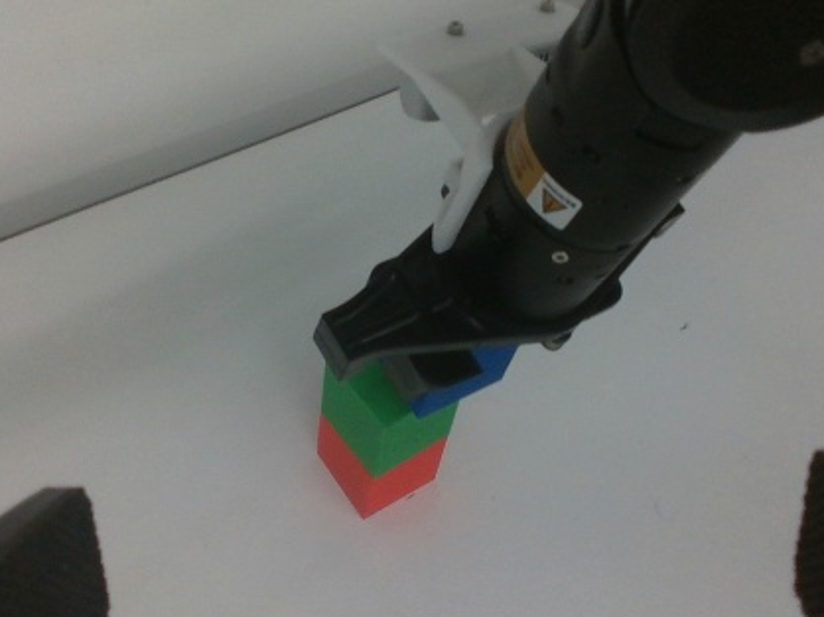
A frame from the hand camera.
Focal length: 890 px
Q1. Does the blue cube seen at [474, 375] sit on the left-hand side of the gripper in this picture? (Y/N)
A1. N

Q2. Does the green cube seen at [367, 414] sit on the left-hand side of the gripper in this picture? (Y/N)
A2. Y

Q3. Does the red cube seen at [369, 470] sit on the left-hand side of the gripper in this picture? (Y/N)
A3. Y

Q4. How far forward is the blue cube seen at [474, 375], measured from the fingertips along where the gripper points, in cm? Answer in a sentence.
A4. The blue cube seen at [474, 375] lies ahead of the gripper tips, along the gripper axis, by 22.9 cm.

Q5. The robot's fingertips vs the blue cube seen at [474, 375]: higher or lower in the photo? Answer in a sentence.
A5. The robot's fingertips are lower in the photo.

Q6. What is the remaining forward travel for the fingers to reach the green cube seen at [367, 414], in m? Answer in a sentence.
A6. In the pointing direction, the distance still to close between the jaws and the green cube seen at [367, 414] is 0.277 m.

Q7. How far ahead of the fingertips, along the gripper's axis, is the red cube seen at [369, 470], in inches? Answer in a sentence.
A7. Measured along the approach axis, the fingertips are short of the red cube seen at [369, 470] by 11.4 in.

